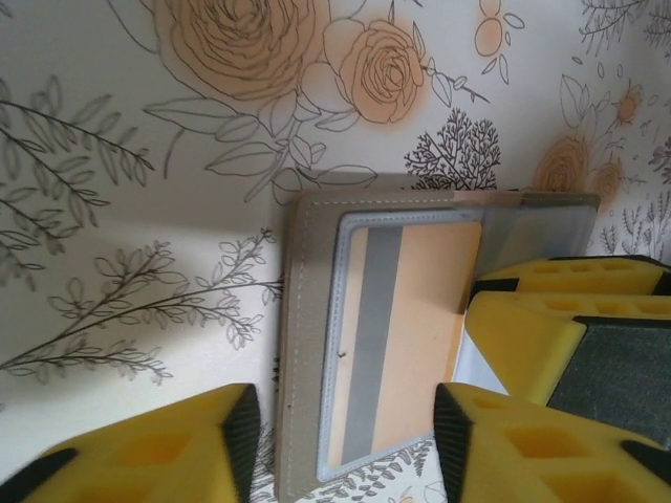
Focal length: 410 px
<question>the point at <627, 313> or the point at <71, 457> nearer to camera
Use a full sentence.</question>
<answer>Out of the point at <627, 313> and the point at <71, 457>, closest to the camera is the point at <71, 457>.</answer>
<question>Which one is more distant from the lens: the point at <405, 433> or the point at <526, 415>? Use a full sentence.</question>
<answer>Of the point at <405, 433> and the point at <526, 415>, the one sitting further away is the point at <405, 433>.</answer>
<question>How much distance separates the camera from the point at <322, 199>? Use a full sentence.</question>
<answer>The scene depth at the point at <322, 199> is 11.2 cm.</answer>
